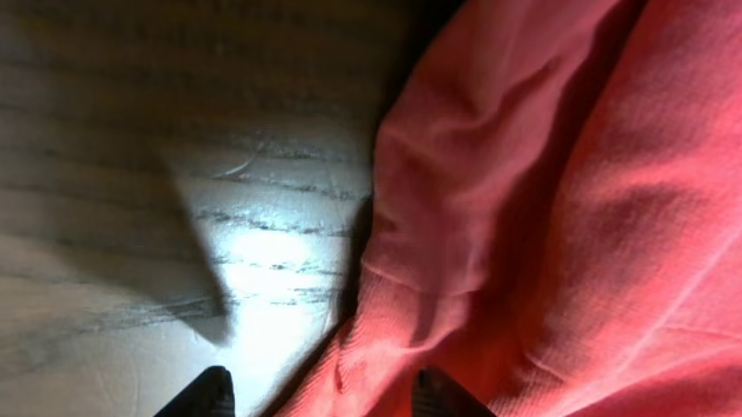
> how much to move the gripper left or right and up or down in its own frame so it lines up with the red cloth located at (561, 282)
Right 0.050 m; up 0.022 m
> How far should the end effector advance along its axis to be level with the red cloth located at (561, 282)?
About 0.008 m
